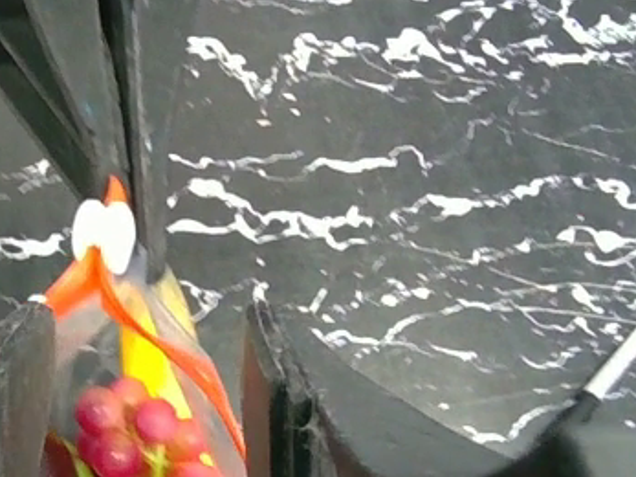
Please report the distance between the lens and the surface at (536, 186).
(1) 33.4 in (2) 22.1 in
2
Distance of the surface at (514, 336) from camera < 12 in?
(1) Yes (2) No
2
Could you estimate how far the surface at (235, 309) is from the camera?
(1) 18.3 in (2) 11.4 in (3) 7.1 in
1
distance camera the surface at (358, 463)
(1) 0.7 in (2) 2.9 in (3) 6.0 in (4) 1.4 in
2
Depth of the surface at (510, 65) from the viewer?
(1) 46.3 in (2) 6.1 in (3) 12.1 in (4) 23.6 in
4
